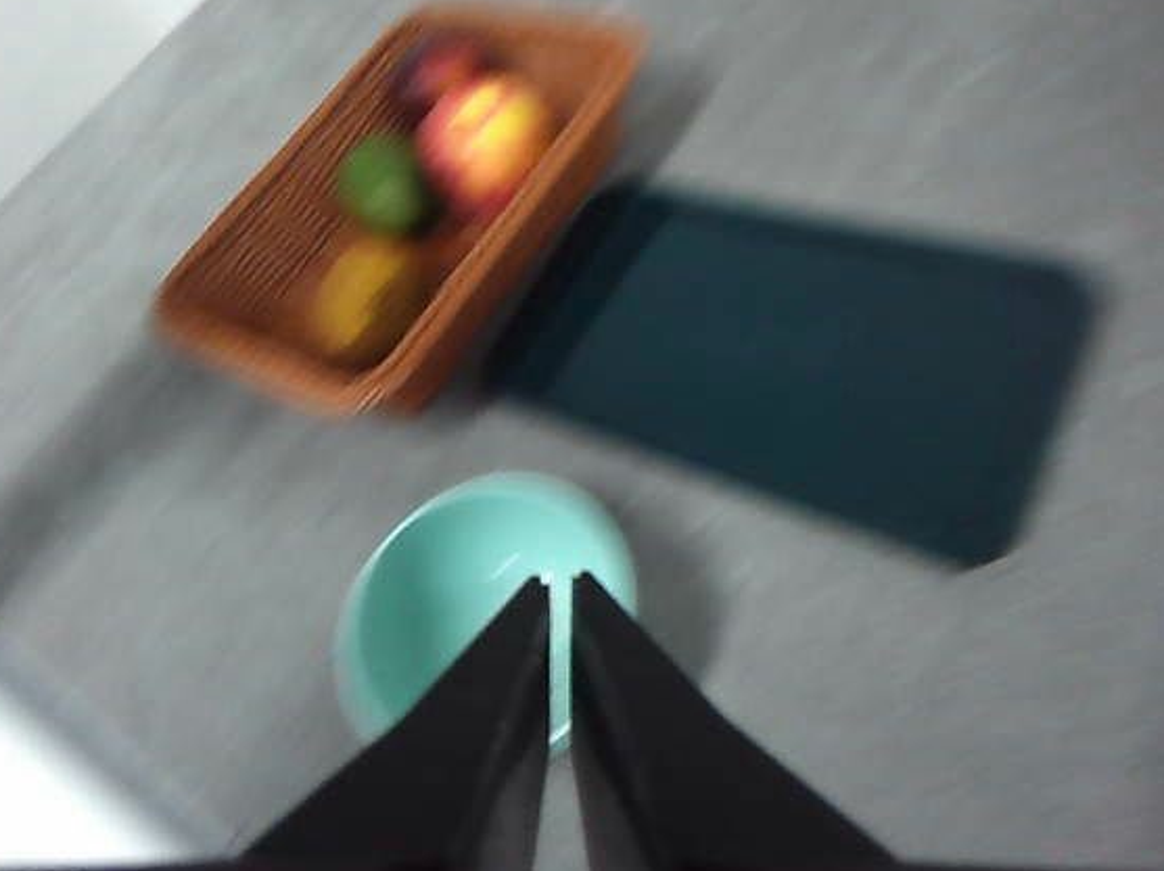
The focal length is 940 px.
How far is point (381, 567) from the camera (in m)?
0.405
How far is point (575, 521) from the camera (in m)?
0.393
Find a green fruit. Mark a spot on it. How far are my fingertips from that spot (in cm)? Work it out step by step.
Where the fingertips would meet: pixel (563, 605), depth ≈ 12.3 cm
Green fruit: pixel (379, 182), depth ≈ 53.6 cm
Ahead = object depth - fingertip depth = 53.6 - 12.3 = 41.3 cm
Right of the fingertips ≈ -10.2 cm
Down from the fingertips ≈ -14.2 cm
Total distance = √(ahead² + right² + down²) = √(41.3² + (-10.2)² + (-14.2)²) = 44.8 cm
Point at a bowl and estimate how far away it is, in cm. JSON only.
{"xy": [500, 529], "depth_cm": 42.3}
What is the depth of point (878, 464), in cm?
40.9
